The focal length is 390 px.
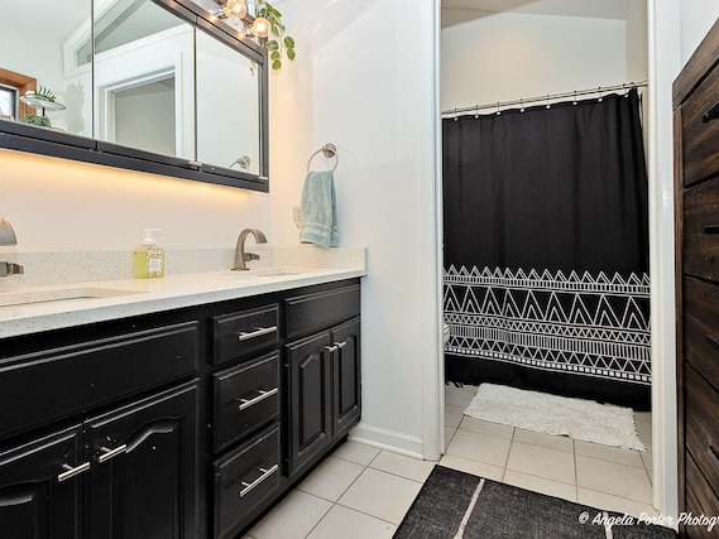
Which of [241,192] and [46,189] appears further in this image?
[241,192]

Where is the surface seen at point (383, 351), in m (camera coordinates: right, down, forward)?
(0.12, 0.41, 1.94)

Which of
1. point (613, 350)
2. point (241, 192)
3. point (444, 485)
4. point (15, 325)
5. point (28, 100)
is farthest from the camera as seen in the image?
point (613, 350)

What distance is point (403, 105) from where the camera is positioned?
6.08 feet

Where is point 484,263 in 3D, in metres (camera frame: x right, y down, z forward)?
(0.90, -0.05, 2.83)

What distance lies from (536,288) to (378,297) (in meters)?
1.34

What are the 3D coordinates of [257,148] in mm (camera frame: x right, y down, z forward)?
(-543, -644, 2073)

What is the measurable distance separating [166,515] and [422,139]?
167cm

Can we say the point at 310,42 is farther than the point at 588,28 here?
No

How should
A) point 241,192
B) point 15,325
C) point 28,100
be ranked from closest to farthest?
1. point 15,325
2. point 28,100
3. point 241,192

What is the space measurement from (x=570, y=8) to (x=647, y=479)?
2726 mm

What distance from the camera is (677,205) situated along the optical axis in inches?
49.9

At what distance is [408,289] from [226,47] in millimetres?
1460

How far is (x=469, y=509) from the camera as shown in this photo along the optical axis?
1.48 meters

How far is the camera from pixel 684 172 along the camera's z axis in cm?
120

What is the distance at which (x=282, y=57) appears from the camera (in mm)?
2153

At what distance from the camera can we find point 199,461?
3.58ft

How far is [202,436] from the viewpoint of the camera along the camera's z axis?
43.5 inches

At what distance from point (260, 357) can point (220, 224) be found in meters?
0.90

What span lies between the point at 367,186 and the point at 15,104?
133cm

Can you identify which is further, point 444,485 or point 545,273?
point 545,273

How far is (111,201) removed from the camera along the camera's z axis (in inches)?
58.4

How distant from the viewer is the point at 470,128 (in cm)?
284
